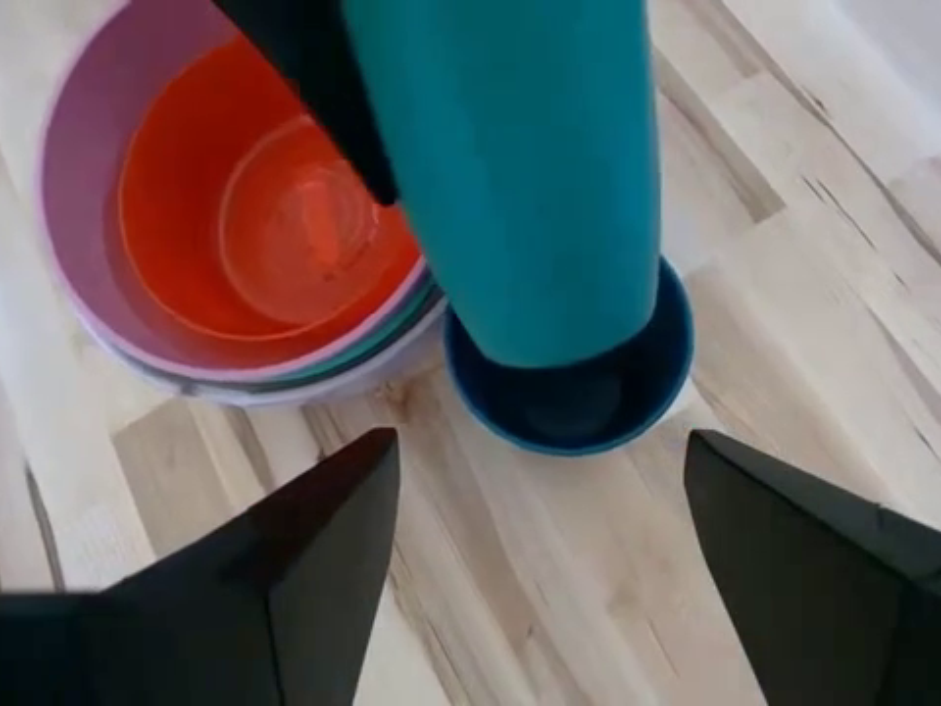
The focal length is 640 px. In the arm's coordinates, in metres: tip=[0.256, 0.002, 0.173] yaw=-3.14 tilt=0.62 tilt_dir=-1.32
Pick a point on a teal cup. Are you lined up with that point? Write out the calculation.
Teal cup: pixel (528, 177)
Spot straight below the gripper: (583, 495)
Offset right in the image ≈ -0.005 m
Offset up in the image ≈ 0.061 m
Image right, in the arm's axes = (cos(yaw), sin(yaw)) = (cos(-3.14), sin(-3.14)) = (-1.000, -0.002)
Image up, in the arm's axes = (-sin(yaw), cos(yaw)) = (0.002, -1.000)
Move = offset right × image right + offset up × image up = -0.005 × (-1.000, -0.002) + 0.061 × (0.002, -1.000) = (0.005, -0.061) m
New position = tip + move = (0.256, 0.002) + (0.005, -0.061) = (0.261, -0.059) m
Length of the move = √(0.005² + (-0.061)²) = 0.061 m
Lined up (within 0.02 m)? 0.061 ≥ 0.02, so no
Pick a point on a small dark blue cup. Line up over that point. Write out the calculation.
Small dark blue cup: pixel (571, 393)
Spot straight below the gripper: (583, 495)
Offset right in the image ≈ -0.004 m
Offset up in the image ≈ 0.044 m
Image right, in the arm's axes = (cos(yaw), sin(yaw)) = (cos(-3.14), sin(-3.14)) = (-1.000, -0.002)
Image up, in the arm's axes = (-sin(yaw), cos(yaw)) = (0.002, -1.000)
Move = offset right × image right + offset up × image up = -0.004 × (-1.000, -0.002) + 0.044 × (0.002, -1.000) = (0.004, -0.044) m
New position = tip + move = (0.256, 0.002) + (0.004, -0.044) = (0.260, -0.042) m
Length of the move = √(0.004² + (-0.044)²) = 0.044 m
Already lined up (within 0.02 m)? 0.044 ≥ 0.02, so no
